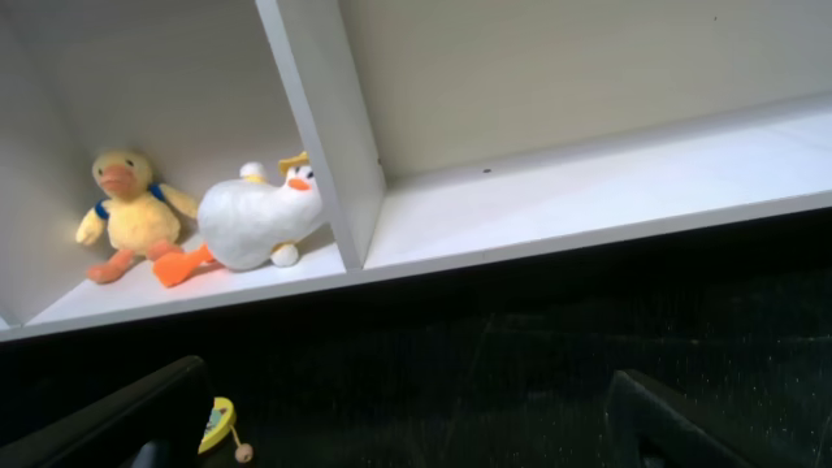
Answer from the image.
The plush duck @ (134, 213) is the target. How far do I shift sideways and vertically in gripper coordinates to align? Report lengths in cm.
Left by 28.3 centimetres; down by 10.4 centimetres.

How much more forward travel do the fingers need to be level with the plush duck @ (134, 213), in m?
0.302 metres.

